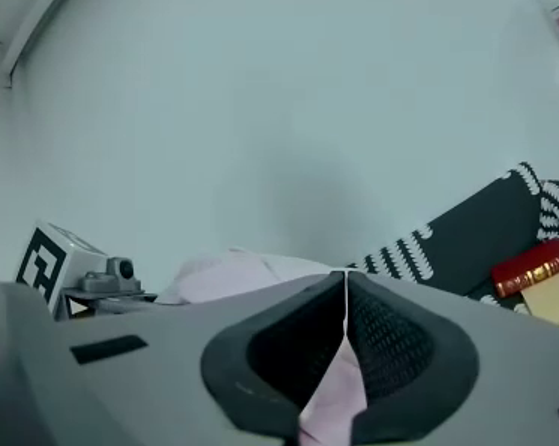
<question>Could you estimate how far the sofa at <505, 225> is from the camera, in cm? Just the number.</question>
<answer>58.0</answer>
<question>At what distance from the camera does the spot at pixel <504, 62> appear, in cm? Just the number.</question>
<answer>43.3</answer>
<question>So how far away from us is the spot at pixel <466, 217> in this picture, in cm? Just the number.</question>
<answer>64.5</answer>
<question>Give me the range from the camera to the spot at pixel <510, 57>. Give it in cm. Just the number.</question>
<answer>41.5</answer>
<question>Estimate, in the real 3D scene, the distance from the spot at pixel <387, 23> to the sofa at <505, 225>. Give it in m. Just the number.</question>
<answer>0.893</answer>
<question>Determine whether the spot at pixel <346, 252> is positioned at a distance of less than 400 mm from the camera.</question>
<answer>no</answer>
